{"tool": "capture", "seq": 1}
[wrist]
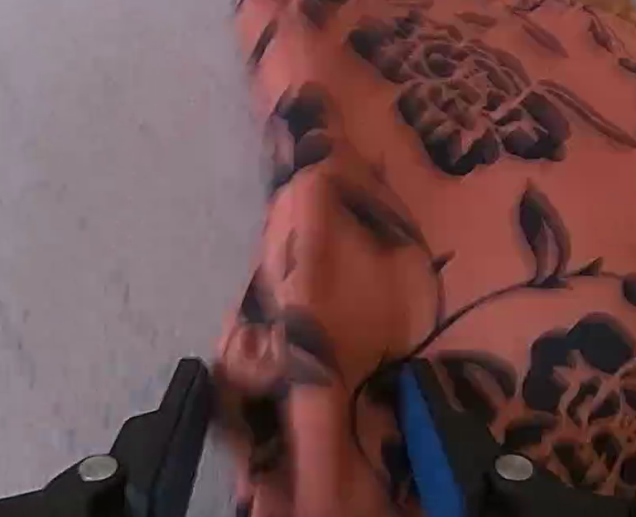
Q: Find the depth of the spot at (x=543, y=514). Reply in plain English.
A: The depth of the spot at (x=543, y=514) is 66mm.
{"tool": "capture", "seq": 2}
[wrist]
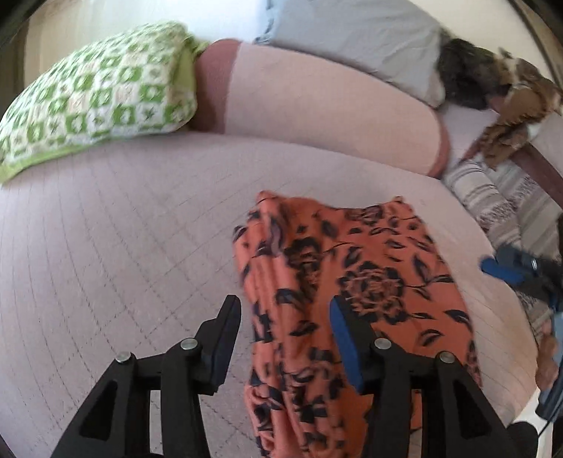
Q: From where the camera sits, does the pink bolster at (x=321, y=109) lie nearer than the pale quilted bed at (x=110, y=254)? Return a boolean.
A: False
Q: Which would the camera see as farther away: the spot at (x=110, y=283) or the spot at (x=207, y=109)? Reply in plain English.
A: For the spot at (x=110, y=283) versus the spot at (x=207, y=109), the deeper object is the spot at (x=207, y=109).
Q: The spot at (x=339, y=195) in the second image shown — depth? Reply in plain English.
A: The camera sees the spot at (x=339, y=195) in the second image shown at a depth of 380mm.
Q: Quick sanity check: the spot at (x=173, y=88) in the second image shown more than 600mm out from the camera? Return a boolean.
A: False
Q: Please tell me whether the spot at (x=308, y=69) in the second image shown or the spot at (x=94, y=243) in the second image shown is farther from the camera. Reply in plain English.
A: Checking the spot at (x=308, y=69) in the second image shown against the spot at (x=94, y=243) in the second image shown, the farther from the camera turns out to be the spot at (x=308, y=69) in the second image shown.
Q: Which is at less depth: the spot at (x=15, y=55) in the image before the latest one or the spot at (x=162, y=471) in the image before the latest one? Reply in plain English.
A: In the comparison between the spot at (x=15, y=55) in the image before the latest one and the spot at (x=162, y=471) in the image before the latest one, the closer to the camera is the spot at (x=162, y=471) in the image before the latest one.
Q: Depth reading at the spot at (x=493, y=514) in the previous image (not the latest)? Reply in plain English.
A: The spot at (x=493, y=514) in the previous image (not the latest) has a depth from the camera of 71mm.
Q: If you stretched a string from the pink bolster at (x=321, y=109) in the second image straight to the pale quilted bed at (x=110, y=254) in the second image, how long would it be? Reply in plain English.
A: The pink bolster at (x=321, y=109) in the second image and the pale quilted bed at (x=110, y=254) in the second image are 526mm apart.
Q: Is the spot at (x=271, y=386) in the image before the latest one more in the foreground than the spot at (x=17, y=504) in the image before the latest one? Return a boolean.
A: False
